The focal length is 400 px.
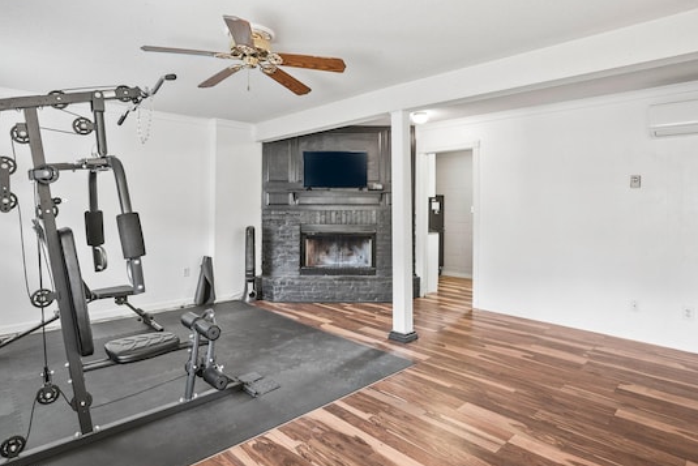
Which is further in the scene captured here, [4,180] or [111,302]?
[111,302]

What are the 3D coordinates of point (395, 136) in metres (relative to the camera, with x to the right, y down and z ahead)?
(0.48, -0.97, 3.93)

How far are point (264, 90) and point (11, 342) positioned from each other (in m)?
3.23

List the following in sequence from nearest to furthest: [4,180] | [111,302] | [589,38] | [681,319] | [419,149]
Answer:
[4,180] < [589,38] < [681,319] < [111,302] < [419,149]

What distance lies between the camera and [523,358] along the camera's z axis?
3452mm

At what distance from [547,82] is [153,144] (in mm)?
4536

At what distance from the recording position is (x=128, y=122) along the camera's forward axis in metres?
4.87

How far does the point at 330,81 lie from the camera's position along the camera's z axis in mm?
3770

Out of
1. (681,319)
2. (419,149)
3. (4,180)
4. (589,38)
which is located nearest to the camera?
(4,180)

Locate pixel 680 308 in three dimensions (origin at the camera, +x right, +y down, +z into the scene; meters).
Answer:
(3.09, 0.70, 3.60)

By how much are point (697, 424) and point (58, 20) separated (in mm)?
4735

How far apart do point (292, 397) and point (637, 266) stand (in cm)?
352

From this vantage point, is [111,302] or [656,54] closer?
[656,54]

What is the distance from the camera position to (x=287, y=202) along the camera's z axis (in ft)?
18.8

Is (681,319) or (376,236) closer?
(681,319)

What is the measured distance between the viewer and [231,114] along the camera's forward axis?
5179mm

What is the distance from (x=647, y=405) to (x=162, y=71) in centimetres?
453

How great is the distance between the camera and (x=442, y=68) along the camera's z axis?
3391mm

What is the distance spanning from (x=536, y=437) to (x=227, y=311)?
12.8ft

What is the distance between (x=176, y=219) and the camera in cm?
534

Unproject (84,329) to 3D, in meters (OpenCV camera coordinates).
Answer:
(-1.41, 0.51, 2.20)

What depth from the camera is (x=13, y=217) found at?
4.26 metres

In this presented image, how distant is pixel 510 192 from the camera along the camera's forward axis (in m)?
4.79
